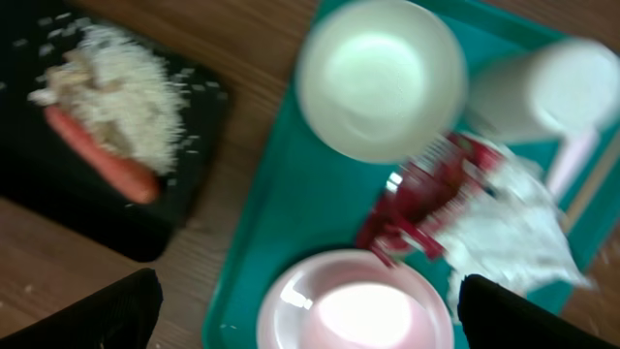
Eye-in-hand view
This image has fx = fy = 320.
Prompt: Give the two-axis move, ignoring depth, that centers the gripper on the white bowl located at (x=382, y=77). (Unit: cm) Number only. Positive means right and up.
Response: +6.1, +3.0

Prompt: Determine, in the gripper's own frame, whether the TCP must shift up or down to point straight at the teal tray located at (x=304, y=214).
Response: down

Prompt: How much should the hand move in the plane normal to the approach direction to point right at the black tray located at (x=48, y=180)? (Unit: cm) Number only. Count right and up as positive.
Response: -27.2, -7.5

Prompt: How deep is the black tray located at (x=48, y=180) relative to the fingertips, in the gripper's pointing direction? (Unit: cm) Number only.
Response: 21.7

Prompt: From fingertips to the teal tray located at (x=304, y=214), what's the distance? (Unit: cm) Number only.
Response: 21.2

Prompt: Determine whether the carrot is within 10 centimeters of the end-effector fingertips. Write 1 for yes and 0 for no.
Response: 0

